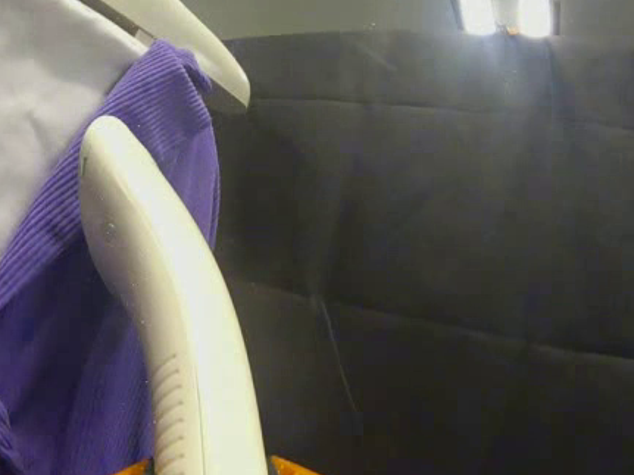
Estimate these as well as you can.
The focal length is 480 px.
Work out which of the point at 33,428 and the point at 481,315 is closer to the camera.
(A) the point at 33,428 (B) the point at 481,315
(A)

Work out which of the point at 461,466 and the point at 259,390 is closer to the camera.
(A) the point at 461,466 (B) the point at 259,390
(A)

Work out which of the point at 389,315 and the point at 483,37 is closer to the camera.
(A) the point at 483,37 (B) the point at 389,315
(B)

